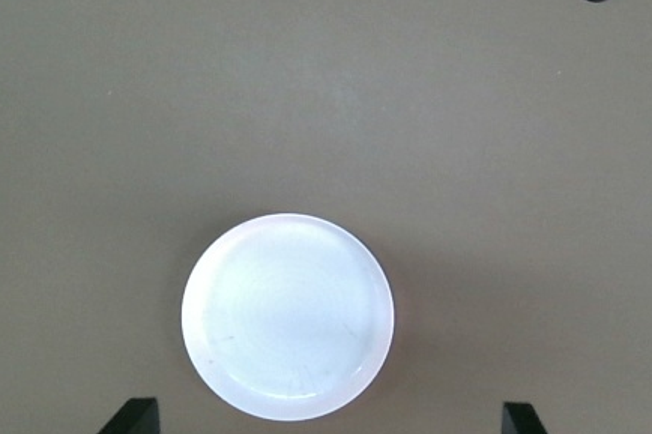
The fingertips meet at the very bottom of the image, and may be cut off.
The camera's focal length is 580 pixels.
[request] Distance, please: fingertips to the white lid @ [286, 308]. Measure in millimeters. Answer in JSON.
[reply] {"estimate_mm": 364}
